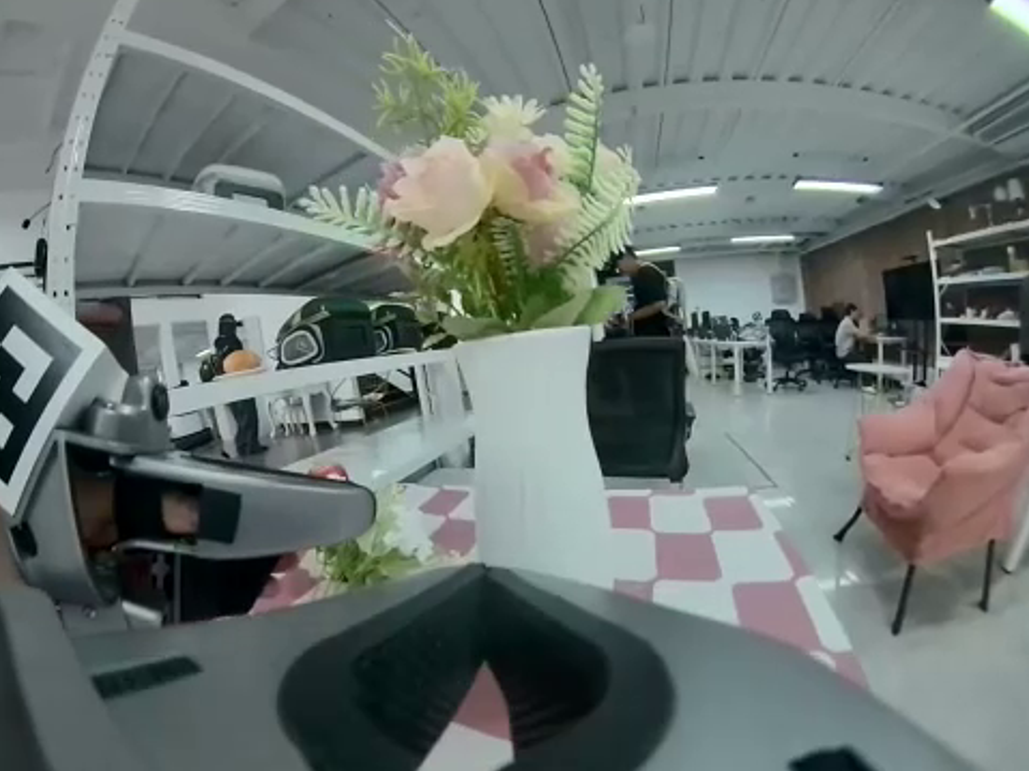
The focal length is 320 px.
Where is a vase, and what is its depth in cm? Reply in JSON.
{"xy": [538, 445], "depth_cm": 16.2}
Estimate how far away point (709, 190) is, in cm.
268.8
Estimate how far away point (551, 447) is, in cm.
16.3
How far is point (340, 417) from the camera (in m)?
4.16
